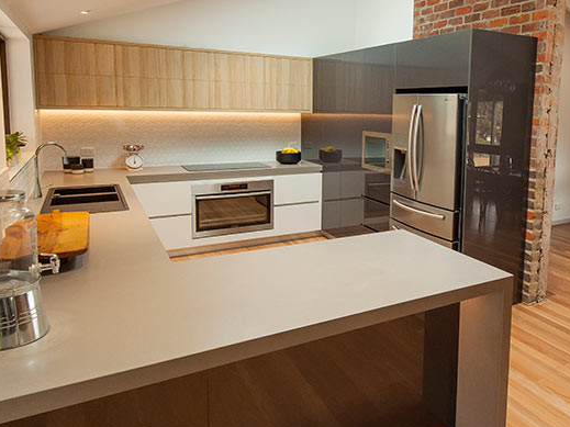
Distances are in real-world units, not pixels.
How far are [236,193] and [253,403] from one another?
341cm

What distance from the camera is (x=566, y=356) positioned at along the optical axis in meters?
2.83

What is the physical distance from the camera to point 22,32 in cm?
373

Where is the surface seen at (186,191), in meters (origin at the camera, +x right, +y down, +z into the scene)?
(-0.93, -0.25, 4.91)

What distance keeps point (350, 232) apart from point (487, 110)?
7.41 feet

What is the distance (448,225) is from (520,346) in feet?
3.26

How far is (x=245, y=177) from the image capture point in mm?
5105

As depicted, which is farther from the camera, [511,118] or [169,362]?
[511,118]

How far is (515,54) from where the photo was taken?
124 inches

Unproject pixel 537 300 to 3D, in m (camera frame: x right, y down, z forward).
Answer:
(2.07, 0.72, 3.61)

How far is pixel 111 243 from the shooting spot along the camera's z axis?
8.76 feet

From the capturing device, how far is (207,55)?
5.17 meters

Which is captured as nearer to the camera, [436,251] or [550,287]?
[436,251]

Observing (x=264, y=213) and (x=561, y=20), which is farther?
(x=264, y=213)

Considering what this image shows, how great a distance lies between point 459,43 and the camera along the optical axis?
3157mm

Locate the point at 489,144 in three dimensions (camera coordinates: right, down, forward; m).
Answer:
(1.53, -0.51, 3.25)

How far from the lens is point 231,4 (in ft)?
17.6

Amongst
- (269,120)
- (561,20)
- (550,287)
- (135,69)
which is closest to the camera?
(561,20)

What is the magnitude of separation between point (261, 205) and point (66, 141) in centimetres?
204

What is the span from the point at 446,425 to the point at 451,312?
0.58 m

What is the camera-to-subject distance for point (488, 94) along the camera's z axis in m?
3.16

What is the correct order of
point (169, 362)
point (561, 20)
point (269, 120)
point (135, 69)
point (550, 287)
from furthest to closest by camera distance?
point (269, 120) → point (135, 69) → point (550, 287) → point (561, 20) → point (169, 362)

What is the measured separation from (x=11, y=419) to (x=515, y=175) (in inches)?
128
